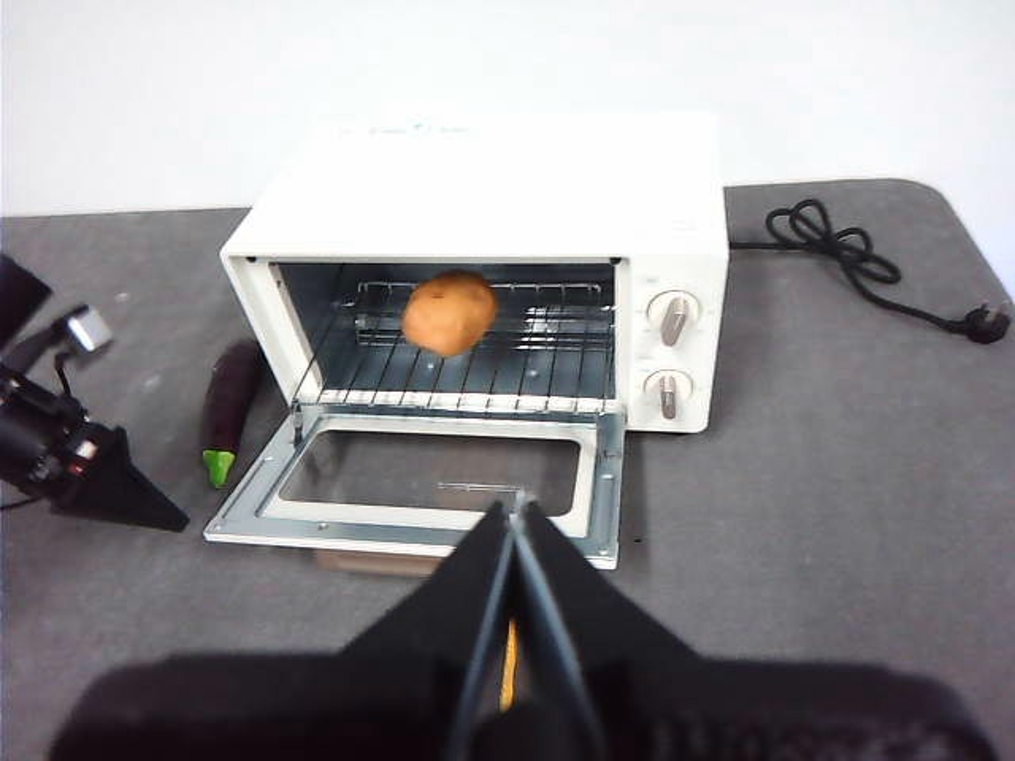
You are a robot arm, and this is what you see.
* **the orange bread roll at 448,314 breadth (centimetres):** 6.3
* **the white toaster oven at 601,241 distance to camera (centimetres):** 48.3
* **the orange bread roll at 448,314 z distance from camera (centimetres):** 55.1
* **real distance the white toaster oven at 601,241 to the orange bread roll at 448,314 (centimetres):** 13.7
